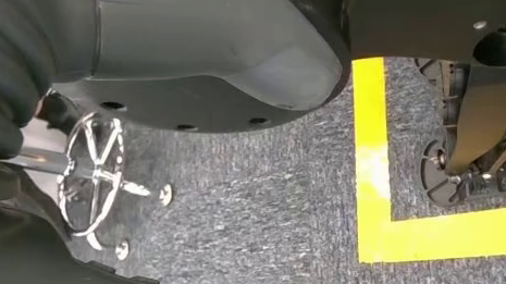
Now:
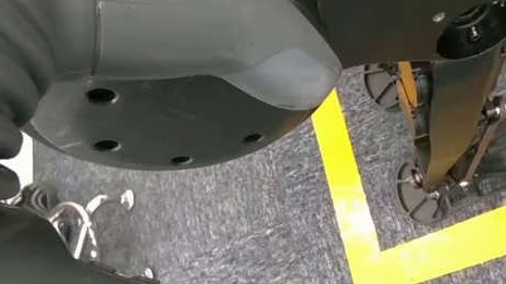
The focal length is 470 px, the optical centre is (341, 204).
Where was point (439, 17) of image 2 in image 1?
[480, 25]
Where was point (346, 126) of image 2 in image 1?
[385, 89]
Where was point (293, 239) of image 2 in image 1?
[309, 189]
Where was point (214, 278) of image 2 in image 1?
[228, 208]
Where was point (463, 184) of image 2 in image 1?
[485, 176]
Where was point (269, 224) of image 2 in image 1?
[289, 169]
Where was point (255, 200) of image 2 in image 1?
[281, 142]
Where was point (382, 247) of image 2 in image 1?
[393, 217]
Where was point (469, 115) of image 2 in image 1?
[502, 115]
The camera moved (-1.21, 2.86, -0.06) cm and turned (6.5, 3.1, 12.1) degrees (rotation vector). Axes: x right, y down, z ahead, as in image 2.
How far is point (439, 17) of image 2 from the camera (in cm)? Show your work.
Match in image 1: (480, 25)
Lens distortion: small
With the camera's turn undone = (480, 25) rotated by (-6.5, -3.1, -12.1) degrees = (415, 64)
Disparity in y = 64 − 17 = 47 px
Pixels from centre = 64 − 204 = -140 px
Depth = (focal length × move down − pixels from centre × move ahead) / disparity = (470 × 2.86 − (-140) × (-0.06)) / 47 = (1344.2 − 8.4) / 47 = 1335.8 / 47 = 28.4 cm
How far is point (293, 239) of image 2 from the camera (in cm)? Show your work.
Match in image 1: (309, 189)
Lens distortion: small
With the camera's turn undone = (309, 189) rotated by (-6.5, -3.1, -12.1) degrees = (287, 252)
Disparity in y = 252 − 239 = 13 px
Pixels from centre = 252 − 204 = 48 px
Depth = (focal length × move down − pixels from centre × move ahead) / disparity = (470 × 2.86 − 48 × (-0.06)) / 13 = (1344.2 − (-2.88)) / 13 = 1347.08 / 13 = 103.6 cm
